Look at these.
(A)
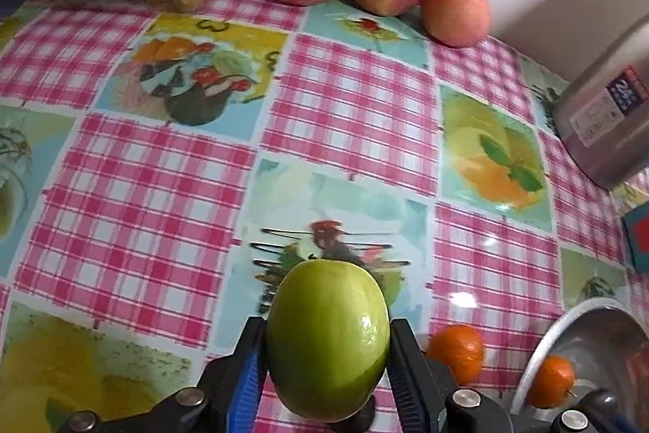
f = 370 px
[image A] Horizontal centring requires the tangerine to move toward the left.
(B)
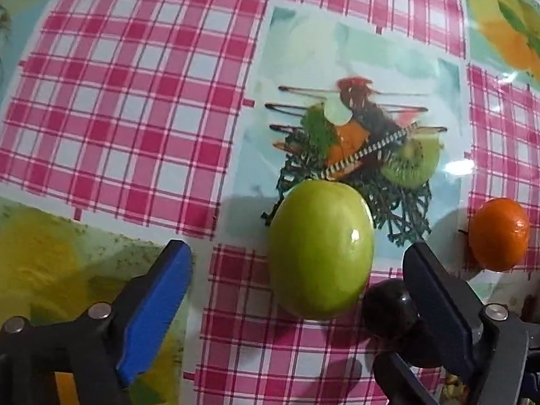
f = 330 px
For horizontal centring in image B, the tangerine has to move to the left.
